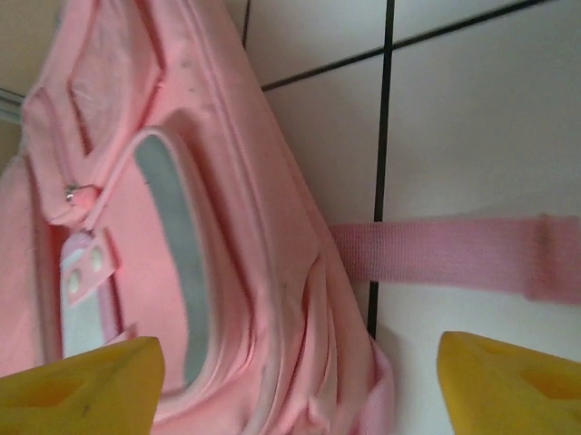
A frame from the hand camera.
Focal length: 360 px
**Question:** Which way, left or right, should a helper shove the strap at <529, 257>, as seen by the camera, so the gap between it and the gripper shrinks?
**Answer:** left

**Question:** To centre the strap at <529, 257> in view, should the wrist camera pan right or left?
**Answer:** right

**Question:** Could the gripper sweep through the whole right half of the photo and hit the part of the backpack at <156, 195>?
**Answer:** no

